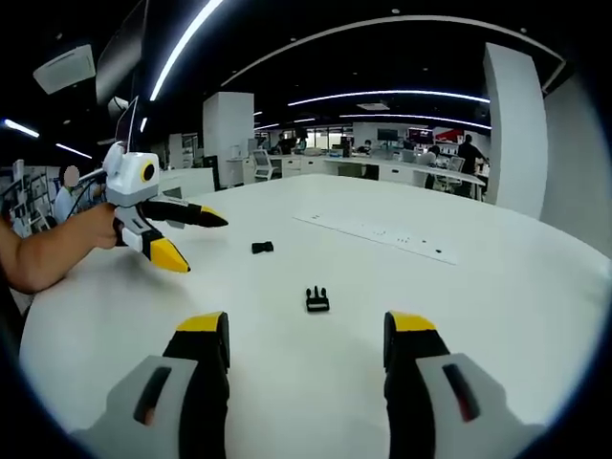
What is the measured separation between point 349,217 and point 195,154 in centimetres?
588.6

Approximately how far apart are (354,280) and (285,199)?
37.6 cm

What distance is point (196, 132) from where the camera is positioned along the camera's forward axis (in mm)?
4757

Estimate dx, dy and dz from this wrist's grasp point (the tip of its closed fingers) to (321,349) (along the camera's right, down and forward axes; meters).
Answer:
(0.001, 0.033, 0.001)

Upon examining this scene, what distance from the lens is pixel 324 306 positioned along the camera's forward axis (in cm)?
16.7

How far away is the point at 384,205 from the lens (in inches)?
18.76

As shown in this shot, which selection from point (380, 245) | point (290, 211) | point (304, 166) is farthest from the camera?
point (304, 166)

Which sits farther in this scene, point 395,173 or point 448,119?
point 448,119

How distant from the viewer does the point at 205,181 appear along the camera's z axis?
1989 millimetres

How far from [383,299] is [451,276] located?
0.10 metres

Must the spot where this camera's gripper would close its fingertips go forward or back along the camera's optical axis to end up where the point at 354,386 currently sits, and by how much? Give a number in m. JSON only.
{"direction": "back", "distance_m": 0.030}

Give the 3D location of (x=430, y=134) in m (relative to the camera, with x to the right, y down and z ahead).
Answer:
(3.469, -2.626, 4.297)

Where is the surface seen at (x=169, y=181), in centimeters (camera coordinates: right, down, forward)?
(-139.8, -49.8, 169.3)

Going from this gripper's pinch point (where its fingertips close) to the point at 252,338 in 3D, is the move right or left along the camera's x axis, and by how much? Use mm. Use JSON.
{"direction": "left", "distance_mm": 52}

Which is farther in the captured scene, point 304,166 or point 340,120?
point 340,120

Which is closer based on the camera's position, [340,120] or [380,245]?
[380,245]

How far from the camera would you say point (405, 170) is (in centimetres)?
202.9

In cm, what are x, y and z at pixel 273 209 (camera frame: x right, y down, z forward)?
(-7.3, -4.5, 45.4)

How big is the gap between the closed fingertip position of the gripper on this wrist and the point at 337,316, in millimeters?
42

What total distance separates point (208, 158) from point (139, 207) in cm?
501.2

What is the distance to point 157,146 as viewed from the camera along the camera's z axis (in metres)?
4.30

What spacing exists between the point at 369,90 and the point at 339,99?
3.245ft

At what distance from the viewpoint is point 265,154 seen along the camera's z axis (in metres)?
3.42

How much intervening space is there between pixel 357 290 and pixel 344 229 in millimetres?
155

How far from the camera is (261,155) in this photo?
349.6 centimetres

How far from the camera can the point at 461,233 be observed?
11.93 inches

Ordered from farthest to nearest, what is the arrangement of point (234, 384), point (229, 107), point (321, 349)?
1. point (229, 107)
2. point (321, 349)
3. point (234, 384)
